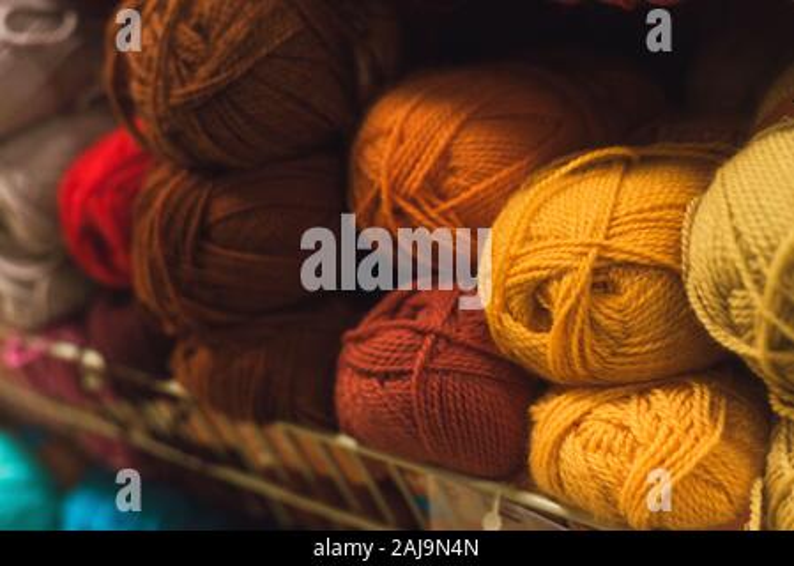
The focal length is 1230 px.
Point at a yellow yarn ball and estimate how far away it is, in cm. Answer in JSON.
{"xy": [600, 267], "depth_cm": 39.0}
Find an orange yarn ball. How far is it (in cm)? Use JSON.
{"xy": [480, 138], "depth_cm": 43.0}
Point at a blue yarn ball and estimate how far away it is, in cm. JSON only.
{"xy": [147, 519], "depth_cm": 59.7}
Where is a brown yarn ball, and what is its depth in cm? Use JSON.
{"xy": [229, 241], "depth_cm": 47.2}
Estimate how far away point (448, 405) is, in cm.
42.5
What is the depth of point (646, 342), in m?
0.390
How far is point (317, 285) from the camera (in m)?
0.488
